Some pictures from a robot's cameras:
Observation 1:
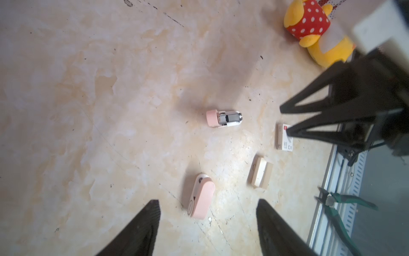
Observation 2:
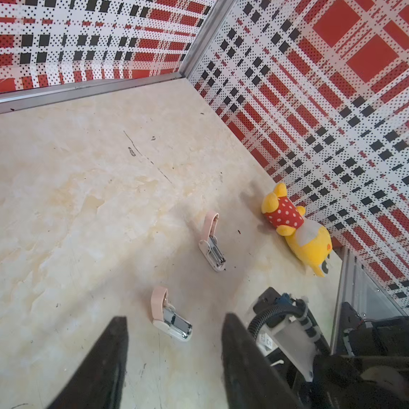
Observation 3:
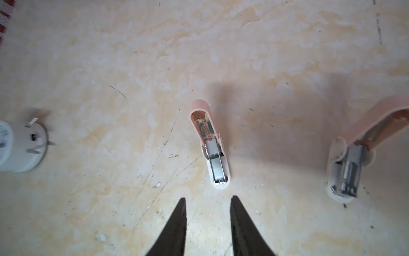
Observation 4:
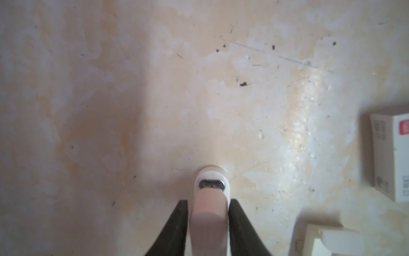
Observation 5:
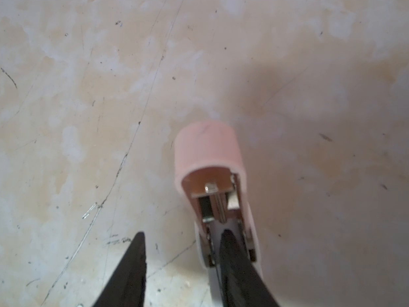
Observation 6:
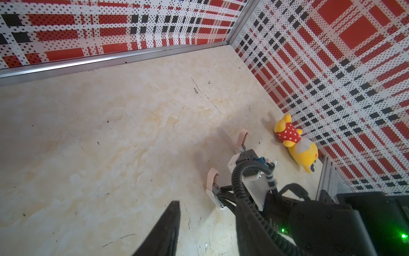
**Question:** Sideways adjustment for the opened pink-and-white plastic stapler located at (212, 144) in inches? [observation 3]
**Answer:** Right 0.4 in.

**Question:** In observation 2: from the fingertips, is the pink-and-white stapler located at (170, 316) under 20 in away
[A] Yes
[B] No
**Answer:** [A] Yes

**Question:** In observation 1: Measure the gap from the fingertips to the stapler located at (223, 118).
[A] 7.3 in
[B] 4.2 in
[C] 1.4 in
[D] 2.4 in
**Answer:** [A] 7.3 in

